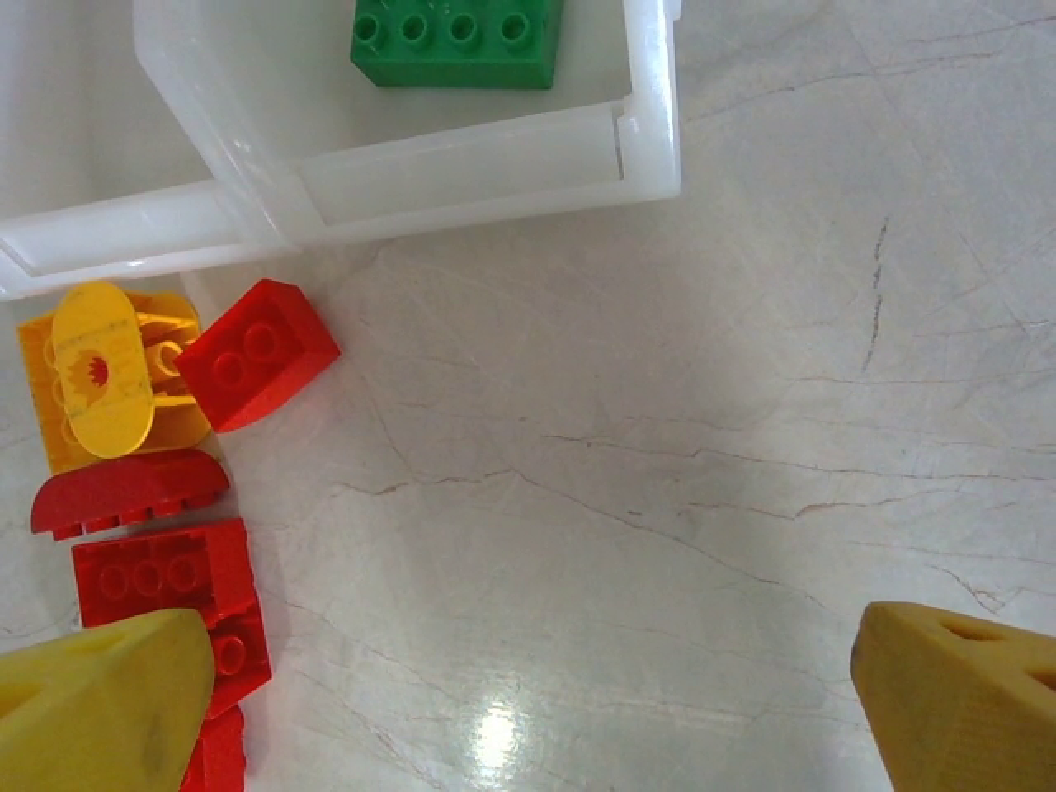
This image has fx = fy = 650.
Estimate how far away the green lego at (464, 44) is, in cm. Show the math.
Physical span ≈ 6.4 cm
Opposite edges: (353, 44), (556, 44)
Span in pixels = 556 - 353 = 203 px
Depth = focal length × physical span / span in pixels = 650 × 6.4 / 203 = 20.5 cm
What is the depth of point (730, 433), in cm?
20.0
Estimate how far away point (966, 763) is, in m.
0.072
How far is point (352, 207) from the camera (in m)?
0.191
